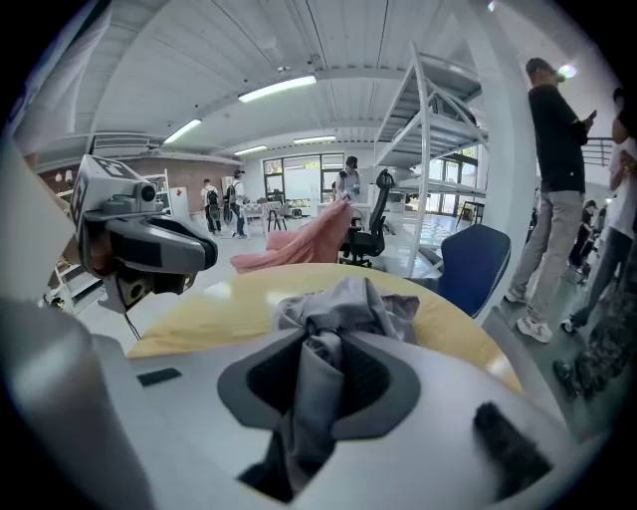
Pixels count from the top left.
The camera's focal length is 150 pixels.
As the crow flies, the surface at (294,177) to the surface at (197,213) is 339 cm.
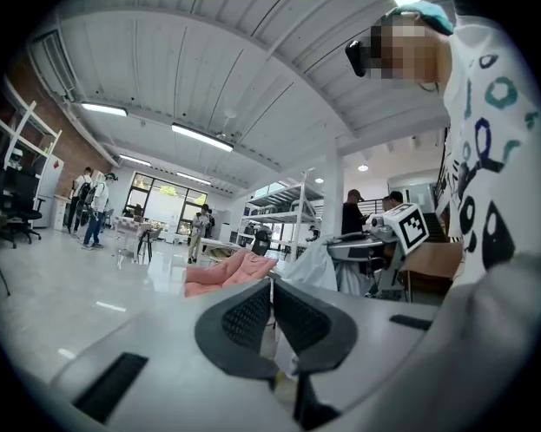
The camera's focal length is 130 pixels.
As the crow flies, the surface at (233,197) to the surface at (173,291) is 421 cm.
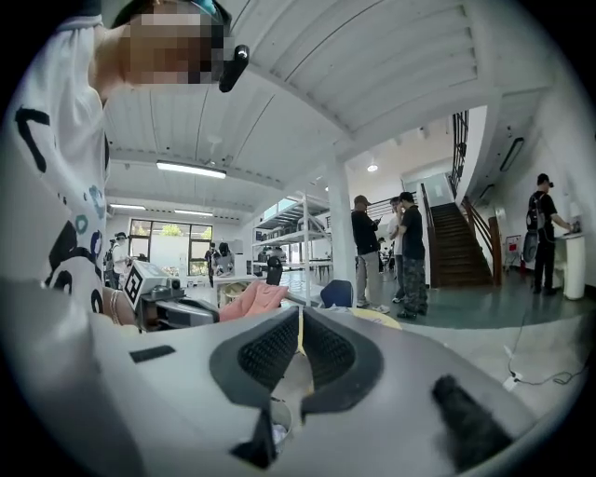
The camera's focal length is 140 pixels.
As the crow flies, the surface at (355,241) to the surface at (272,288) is 136 cm.
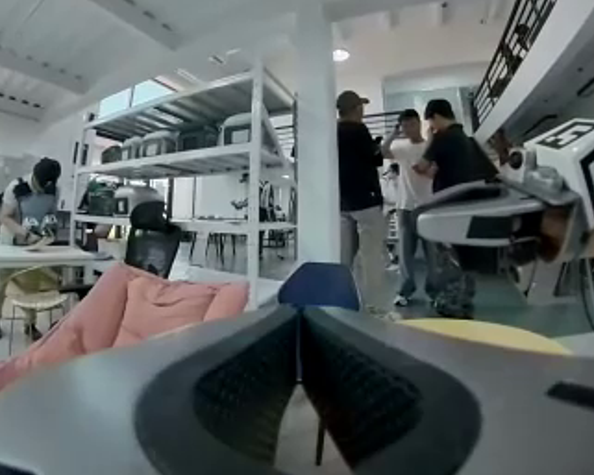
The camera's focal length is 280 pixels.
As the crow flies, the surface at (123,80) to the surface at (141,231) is 243 cm.
